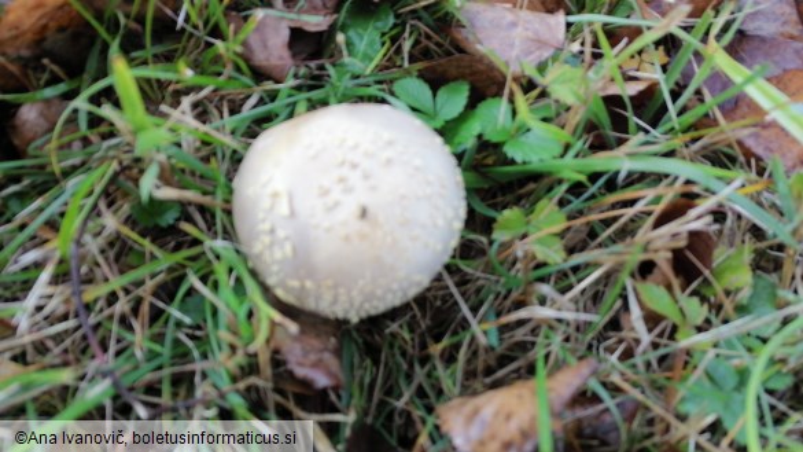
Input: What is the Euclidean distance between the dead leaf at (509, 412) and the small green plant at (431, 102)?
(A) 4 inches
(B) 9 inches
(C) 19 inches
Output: A
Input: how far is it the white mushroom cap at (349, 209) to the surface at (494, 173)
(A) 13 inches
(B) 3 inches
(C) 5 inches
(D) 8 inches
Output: B
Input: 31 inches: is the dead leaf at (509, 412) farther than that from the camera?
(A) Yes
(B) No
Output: B
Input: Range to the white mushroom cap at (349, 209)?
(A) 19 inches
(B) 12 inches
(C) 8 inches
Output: B
